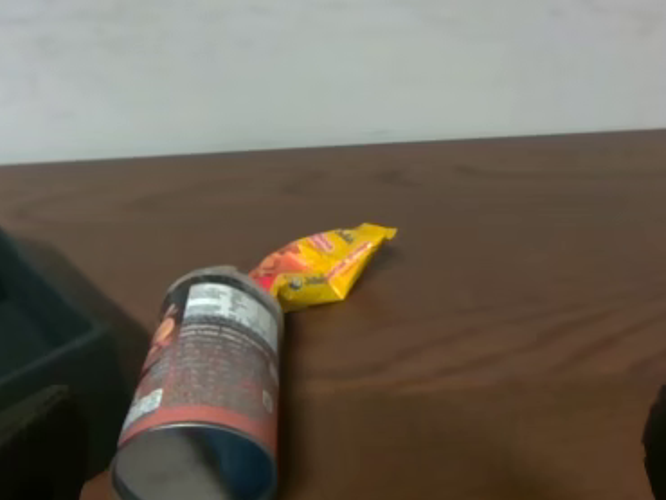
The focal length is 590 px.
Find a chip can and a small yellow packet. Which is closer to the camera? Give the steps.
Chip can: at (193, 464), depth ≈ 23.2 cm
Small yellow packet: at (310, 272), depth ≈ 37.5 cm
Depths: 23.2 < 37.5
Answer: chip can
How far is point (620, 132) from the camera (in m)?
0.631
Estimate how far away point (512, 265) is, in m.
0.422
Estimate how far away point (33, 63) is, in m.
0.541
